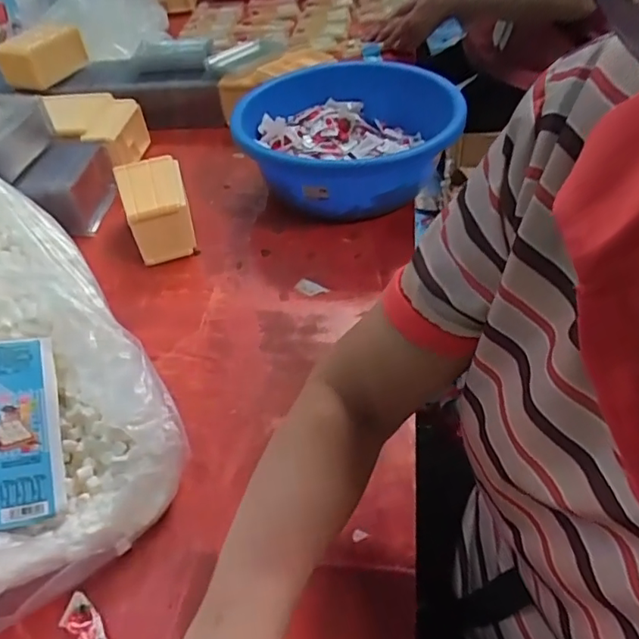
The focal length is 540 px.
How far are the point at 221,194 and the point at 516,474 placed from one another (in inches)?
26.18

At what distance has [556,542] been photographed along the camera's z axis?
289 mm

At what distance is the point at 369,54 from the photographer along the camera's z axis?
1.207m

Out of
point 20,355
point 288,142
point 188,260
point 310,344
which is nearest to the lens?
point 20,355

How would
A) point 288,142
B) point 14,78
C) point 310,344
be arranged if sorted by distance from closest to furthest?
point 310,344
point 288,142
point 14,78

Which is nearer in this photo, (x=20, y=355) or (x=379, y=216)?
(x=20, y=355)

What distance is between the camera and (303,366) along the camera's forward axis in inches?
23.32

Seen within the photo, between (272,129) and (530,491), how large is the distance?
69.2 centimetres

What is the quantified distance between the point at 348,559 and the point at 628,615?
229mm

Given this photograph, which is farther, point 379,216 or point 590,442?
point 379,216

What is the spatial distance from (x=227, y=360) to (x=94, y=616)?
0.893 feet

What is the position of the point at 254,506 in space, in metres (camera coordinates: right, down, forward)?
(-0.040, 0.115, 0.333)

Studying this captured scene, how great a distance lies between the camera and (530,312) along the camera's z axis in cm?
28.0

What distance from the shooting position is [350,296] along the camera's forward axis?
0.665 metres

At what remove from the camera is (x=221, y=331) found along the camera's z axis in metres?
0.628

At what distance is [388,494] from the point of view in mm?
481

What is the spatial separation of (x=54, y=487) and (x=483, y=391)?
0.362m

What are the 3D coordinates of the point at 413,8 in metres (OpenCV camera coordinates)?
(0.197, -0.649, 1.133)

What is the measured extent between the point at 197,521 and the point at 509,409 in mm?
303

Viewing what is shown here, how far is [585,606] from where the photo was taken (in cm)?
27.7

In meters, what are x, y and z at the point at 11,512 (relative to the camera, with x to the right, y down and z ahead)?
(-0.245, 0.154, 0.433)

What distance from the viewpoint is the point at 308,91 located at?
865 mm

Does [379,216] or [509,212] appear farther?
[379,216]
